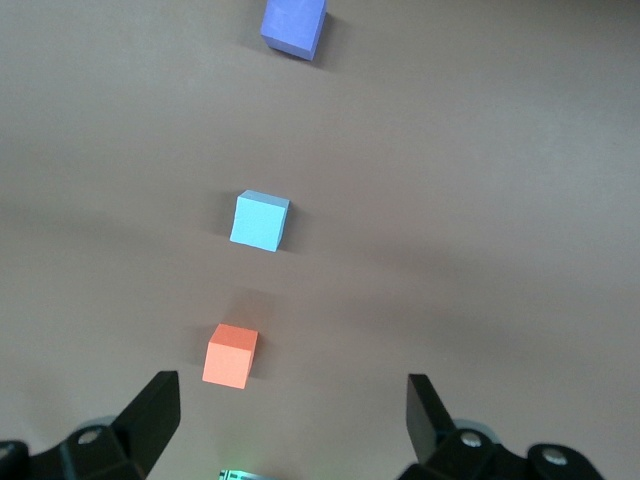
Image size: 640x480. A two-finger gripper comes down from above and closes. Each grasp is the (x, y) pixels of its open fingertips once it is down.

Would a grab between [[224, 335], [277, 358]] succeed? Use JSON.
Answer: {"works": false, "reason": "finger_hits_object"}

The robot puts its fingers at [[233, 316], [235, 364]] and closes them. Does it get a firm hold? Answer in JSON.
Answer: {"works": false, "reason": "finger_hits_object"}

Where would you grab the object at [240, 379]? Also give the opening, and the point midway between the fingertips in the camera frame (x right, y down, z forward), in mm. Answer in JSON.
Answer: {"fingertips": [[204, 348], [258, 360]], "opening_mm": 81, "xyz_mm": [-134, 166, 567]}

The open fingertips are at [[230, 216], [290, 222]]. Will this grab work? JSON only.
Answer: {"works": true}

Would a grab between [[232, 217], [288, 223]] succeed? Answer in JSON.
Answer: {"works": true}

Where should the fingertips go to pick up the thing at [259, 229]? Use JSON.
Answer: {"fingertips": [[231, 212], [290, 226]]}

